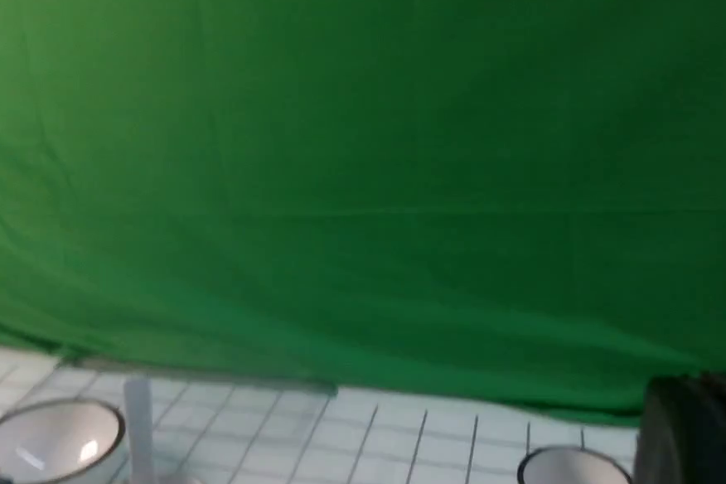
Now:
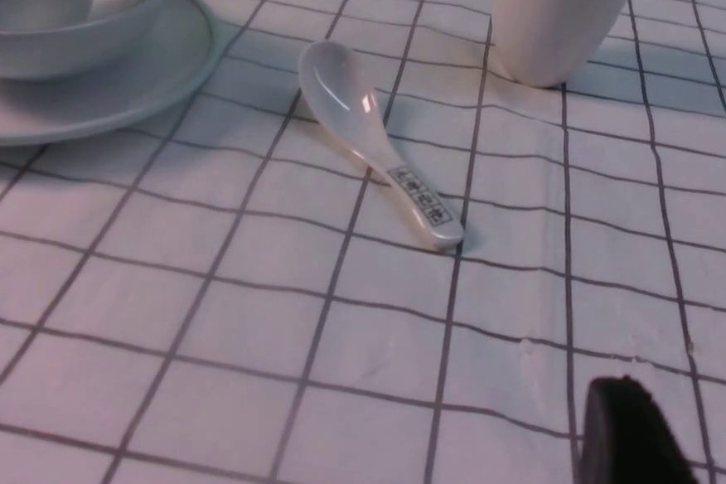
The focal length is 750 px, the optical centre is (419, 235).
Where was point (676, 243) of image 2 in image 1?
out of view
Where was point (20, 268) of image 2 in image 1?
out of view
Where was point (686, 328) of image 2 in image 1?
out of view
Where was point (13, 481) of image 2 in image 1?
out of view
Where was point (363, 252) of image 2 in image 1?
out of view
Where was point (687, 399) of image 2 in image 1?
out of view
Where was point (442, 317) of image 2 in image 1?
out of view
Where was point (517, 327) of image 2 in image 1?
out of view
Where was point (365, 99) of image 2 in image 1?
out of view
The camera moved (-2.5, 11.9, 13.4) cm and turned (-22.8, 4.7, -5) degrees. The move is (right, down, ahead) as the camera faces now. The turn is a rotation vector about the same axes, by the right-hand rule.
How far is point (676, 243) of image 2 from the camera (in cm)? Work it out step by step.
Match in image 1: out of view, so can't triangulate
Depth ≈ 35.5 cm
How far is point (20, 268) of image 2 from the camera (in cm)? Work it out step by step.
Match in image 1: out of view, so can't triangulate
Depth ≈ 28.9 cm
